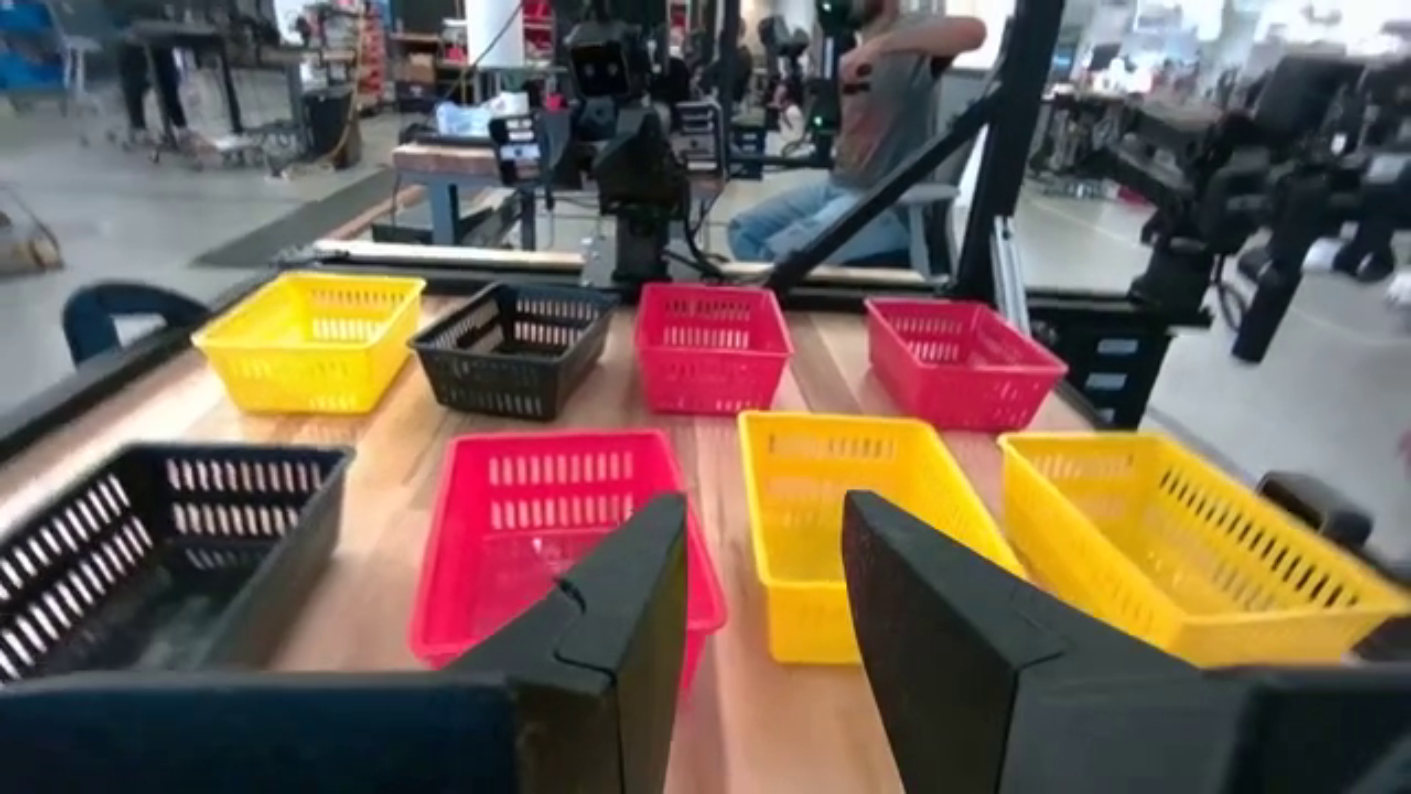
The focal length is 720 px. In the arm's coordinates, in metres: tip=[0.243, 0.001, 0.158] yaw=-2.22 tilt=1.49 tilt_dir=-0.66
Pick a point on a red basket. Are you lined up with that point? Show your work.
Red basket: pixel (966, 373)
Spot straight below the gripper: below the picture
Error right in the picture ≈ 0.182 m
Error up in the picture ≈ 0.382 m
Picture right, in the arm's axes = (cos(yaw), sin(yaw)) = (cos(-2.22), sin(-2.22)) = (-0.605, -0.797)
Picture up, in the arm's axes = (-sin(yaw), cos(yaw)) = (0.797, -0.605)
Move = error right · picture right + error up · picture up = 0.182 · (-0.605, -0.797) + 0.382 · (0.797, -0.605) = (0.194, -0.376) m
Target = tip + move = (0.243, 0.001) + (0.194, -0.376) = (0.437, -0.375) m
Length of the move = √(0.194² + (-0.376)²) = 0.423 m
Lined up (within 0.02 m)? 0.423 ≥ 0.02, so no
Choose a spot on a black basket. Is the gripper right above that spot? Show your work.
Black basket: pixel (159, 570)
Spot straight below the gripper: below the picture
Error right in the picture ≈ -0.260 m
Error up in the picture ≈ 0.181 m
Picture right, in the arm's axes = (cos(yaw), sin(yaw)) = (cos(-2.22), sin(-2.22)) = (-0.605, -0.797)
Picture up, in the arm's axes = (-sin(yaw), cos(yaw)) = (0.797, -0.605)
Move = error right · picture right + error up · picture up = -0.260 · (-0.605, -0.797) + 0.181 · (0.797, -0.605) = (0.302, 0.098) m
Target = tip + move = (0.243, 0.001) + (0.302, 0.098) = (0.545, 0.099) m
Length of the move = √(0.302² + 0.098²) = 0.318 m
Lined up (within 0.02 m)? 0.318 ≥ 0.02, so no
